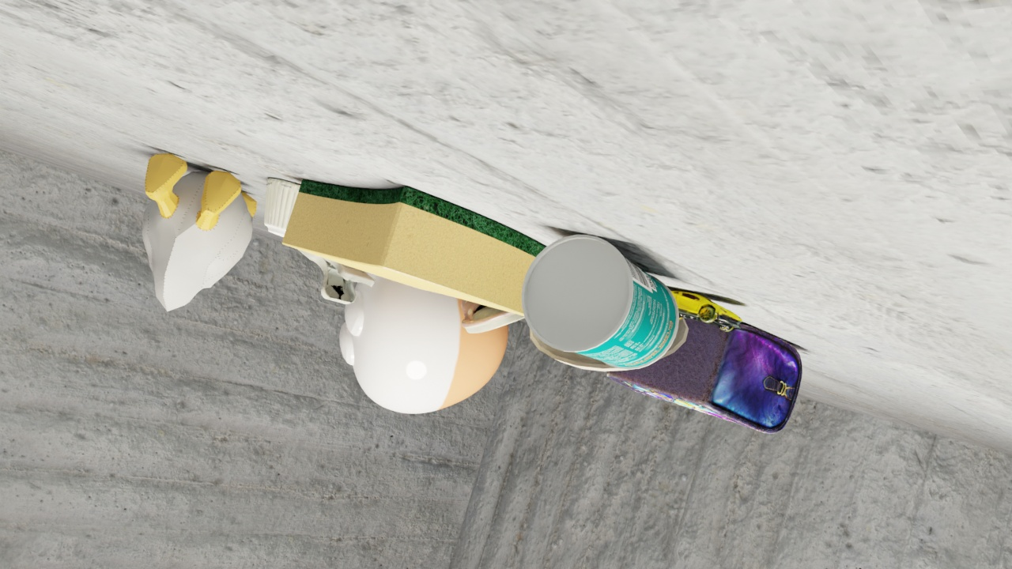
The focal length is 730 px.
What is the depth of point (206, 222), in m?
0.972
